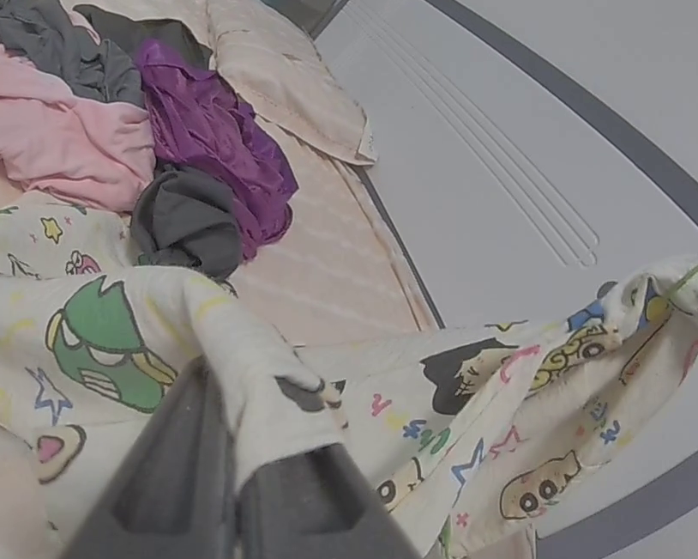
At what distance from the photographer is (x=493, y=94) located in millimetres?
819

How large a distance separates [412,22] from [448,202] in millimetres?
526

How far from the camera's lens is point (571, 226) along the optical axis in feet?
2.230

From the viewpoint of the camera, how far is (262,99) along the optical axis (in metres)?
0.807

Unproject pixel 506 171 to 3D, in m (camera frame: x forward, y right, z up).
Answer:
(0.772, 0.281, 0.175)

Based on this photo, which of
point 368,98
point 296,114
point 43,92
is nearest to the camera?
point 43,92

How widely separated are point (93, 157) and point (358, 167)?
711mm

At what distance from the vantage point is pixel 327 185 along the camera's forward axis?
879mm

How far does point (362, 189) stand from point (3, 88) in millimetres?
752

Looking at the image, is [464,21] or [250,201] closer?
[250,201]

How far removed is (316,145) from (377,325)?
434mm

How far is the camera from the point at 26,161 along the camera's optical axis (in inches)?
12.08

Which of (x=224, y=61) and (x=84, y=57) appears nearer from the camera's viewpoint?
(x=84, y=57)

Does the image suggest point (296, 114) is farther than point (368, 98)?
No

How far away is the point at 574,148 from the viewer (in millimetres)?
698

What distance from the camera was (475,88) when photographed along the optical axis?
33.46 inches

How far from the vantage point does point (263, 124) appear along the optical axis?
0.818 meters

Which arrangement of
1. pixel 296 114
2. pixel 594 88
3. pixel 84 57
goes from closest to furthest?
pixel 84 57
pixel 594 88
pixel 296 114

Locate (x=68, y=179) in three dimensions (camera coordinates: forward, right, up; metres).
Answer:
(0.346, -0.254, 0.079)

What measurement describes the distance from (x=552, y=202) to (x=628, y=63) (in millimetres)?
274

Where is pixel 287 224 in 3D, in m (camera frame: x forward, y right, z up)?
(0.653, -0.089, 0.079)

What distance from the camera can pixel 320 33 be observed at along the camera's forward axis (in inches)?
51.53

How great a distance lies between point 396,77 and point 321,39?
1.448ft
